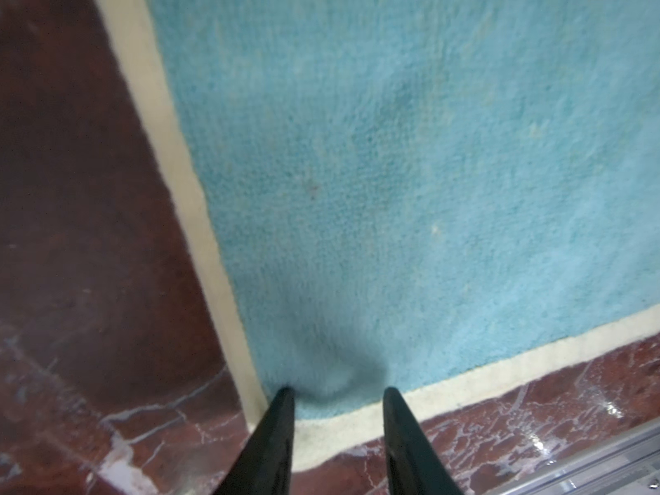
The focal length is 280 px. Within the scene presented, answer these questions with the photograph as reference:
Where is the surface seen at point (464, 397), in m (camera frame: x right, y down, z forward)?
(0.059, 0.061, 0.120)

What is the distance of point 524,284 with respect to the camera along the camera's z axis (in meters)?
0.091

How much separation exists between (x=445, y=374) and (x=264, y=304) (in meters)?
0.078

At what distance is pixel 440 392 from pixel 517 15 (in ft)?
0.383

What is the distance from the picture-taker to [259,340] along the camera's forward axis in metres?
0.085

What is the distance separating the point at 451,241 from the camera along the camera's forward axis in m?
0.080

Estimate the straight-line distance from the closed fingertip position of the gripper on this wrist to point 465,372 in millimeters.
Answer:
56

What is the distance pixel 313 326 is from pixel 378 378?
36 mm

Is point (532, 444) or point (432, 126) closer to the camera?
point (432, 126)

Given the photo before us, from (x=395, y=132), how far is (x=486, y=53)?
25 mm

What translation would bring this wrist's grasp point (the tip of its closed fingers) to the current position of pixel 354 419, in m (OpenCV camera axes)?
(0.008, 0.012, 0.014)

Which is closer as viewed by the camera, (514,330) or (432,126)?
(432,126)

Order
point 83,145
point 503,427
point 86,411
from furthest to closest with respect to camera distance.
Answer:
point 503,427 → point 86,411 → point 83,145

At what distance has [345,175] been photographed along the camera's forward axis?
0.068 meters

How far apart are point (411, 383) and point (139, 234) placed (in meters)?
0.100

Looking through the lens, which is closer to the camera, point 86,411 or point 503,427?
point 86,411

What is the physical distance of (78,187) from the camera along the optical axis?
6.3cm

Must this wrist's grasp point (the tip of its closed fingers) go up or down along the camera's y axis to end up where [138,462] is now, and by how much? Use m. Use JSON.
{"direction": "down", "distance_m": 0.018}

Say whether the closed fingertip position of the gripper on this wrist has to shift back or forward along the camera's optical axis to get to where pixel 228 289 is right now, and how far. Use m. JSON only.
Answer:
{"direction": "back", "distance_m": 0.017}

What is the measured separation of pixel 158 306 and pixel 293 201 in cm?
4.6

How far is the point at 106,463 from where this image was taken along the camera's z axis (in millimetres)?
94

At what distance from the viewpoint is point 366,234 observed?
0.247ft

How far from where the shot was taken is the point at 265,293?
7.8 centimetres

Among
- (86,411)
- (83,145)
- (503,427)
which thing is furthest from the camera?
(503,427)

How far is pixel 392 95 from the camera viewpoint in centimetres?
6.1

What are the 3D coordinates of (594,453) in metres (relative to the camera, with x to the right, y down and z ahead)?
(0.183, 0.133, 0.187)

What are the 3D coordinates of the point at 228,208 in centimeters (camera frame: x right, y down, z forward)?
(-2.4, -0.9, 6.8)
